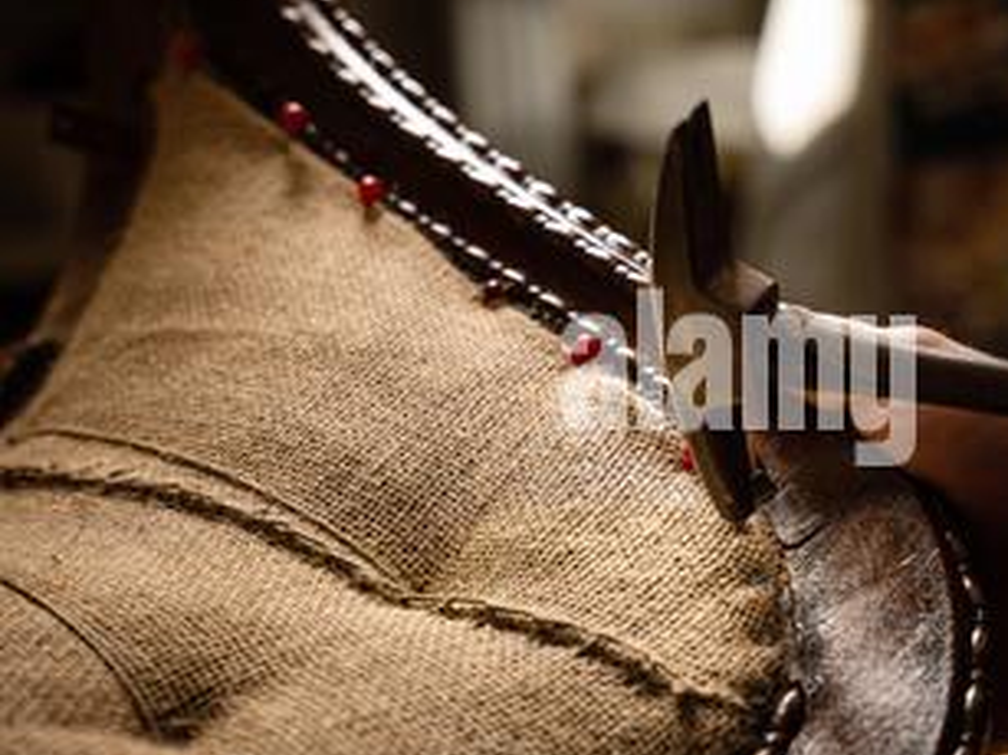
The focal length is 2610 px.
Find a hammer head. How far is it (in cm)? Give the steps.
Pixel: (707, 293)
Endpoints: (687, 119), (733, 520)
Size in the image = sqrt((733 - 687)**2 + (520 - 119)**2) = 404 px
True size ~ 11.2 cm
Distance = focal length * true size / size in the image = 2610 * 11.2 / 404 = 72.4 cm
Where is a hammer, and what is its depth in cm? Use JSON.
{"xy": [993, 382], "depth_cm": 70.4}
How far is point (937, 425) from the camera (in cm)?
78.5
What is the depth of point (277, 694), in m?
0.72
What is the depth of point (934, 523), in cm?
76.6
